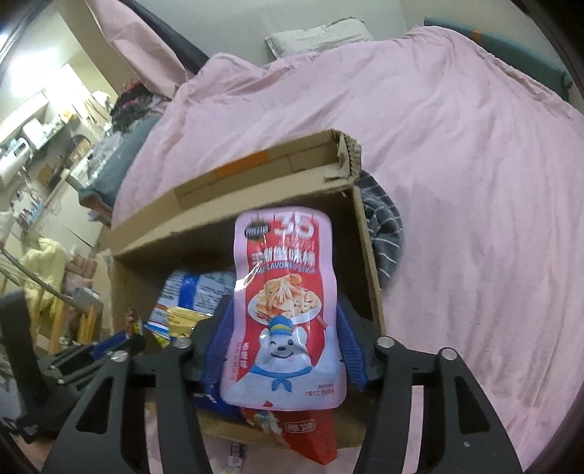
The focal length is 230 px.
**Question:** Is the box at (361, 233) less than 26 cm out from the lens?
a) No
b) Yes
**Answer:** b

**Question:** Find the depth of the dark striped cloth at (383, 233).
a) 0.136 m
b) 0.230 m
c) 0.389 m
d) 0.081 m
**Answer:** b

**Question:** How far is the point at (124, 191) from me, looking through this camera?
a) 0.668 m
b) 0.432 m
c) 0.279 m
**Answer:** b

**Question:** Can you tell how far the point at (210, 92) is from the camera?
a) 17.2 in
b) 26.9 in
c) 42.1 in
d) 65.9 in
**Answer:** b

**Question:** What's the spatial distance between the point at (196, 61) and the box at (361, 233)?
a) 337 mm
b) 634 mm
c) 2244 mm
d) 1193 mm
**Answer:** d

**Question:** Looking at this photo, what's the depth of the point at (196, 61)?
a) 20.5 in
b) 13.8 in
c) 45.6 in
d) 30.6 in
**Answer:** d

